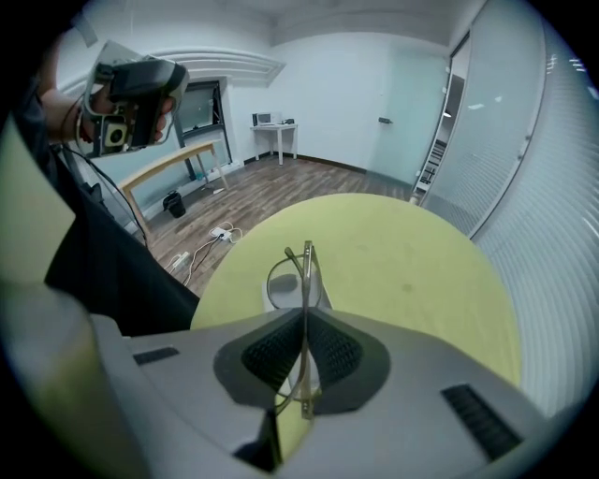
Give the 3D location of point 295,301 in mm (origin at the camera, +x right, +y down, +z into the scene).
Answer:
(-12, 103, 214)

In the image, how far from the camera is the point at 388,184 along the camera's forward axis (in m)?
2.217

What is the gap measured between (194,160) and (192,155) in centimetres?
101.7

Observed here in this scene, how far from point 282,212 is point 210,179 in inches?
102.01

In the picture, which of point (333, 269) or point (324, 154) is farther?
point (324, 154)

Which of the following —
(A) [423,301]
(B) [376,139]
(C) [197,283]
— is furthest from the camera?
(B) [376,139]

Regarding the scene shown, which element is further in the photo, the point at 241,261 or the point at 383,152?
the point at 383,152

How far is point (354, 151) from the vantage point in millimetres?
2256

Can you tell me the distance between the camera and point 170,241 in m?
1.223

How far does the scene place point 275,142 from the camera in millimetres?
2939

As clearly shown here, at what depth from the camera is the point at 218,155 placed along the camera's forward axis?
2.346 m

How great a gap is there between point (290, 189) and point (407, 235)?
180.4 cm

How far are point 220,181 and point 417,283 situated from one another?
2.725 metres

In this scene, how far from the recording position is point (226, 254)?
1162 mm

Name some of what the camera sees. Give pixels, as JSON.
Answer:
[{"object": "thin-framed glasses", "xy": [303, 277]}]

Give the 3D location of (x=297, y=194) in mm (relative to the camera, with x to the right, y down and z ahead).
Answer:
(-75, -587, 1860)

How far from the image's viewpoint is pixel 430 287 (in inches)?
9.02

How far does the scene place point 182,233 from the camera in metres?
1.316
